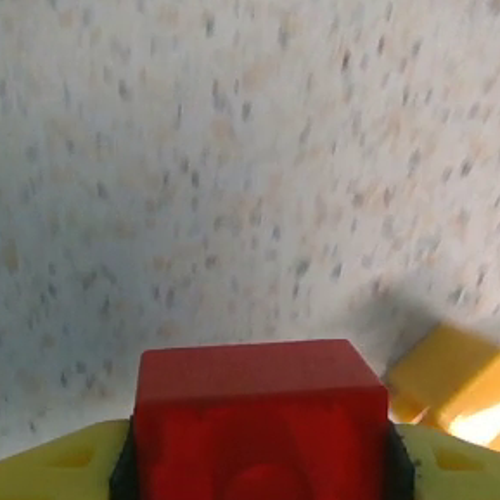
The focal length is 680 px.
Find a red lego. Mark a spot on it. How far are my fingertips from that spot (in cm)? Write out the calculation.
Where the fingertips would meet: at (263, 460), depth ~ 9.3 cm
Red lego: at (260, 438), depth ~ 8.1 cm
Forward = object depth - fingertip depth = 8.1 - 9.3 = -1.2 cm
Right of the fingertips ~ -0.1 cm
Down from the fingertips ~ -0.7 cm
Straight-line distance = sqrt(forward**2 + right**2 + down**2) = sqrt((-1.2)**2 + (-0.1)**2 + (-0.7)**2) = 1.4 cm
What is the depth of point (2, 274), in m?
0.15
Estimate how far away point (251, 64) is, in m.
0.15
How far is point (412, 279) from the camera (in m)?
0.16
